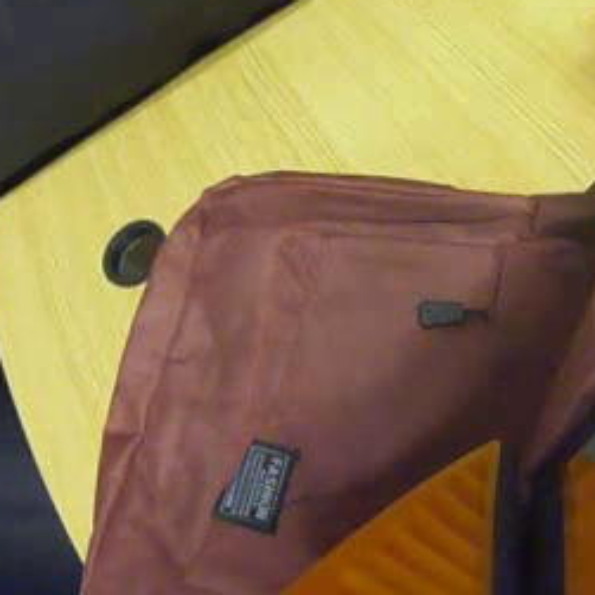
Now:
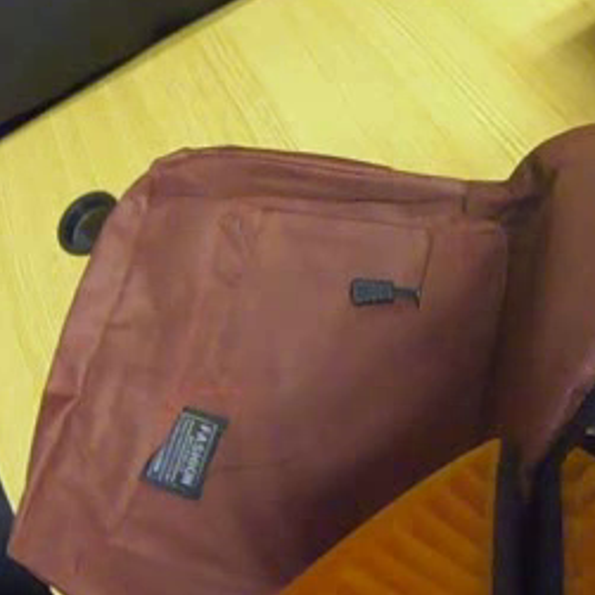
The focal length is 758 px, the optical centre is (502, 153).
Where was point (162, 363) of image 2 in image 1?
[225, 397]
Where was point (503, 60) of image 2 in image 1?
[550, 66]
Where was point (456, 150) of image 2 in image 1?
[510, 161]
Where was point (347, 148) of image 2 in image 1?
[398, 163]
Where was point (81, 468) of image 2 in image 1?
[151, 507]
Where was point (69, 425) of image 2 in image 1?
[135, 464]
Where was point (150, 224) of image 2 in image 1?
[204, 255]
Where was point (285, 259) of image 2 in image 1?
[348, 285]
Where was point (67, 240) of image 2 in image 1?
[113, 272]
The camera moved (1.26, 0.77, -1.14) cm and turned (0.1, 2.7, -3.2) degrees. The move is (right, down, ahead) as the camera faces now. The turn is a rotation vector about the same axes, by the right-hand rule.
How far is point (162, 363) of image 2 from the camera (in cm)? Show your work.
Same point in image 1: (225, 397)
Lens distortion: too large to triangulate
Depth ≈ 33.8 cm
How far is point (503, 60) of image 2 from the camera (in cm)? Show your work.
Same point in image 1: (550, 66)
Lens distortion: too large to triangulate
Depth ≈ 53.3 cm
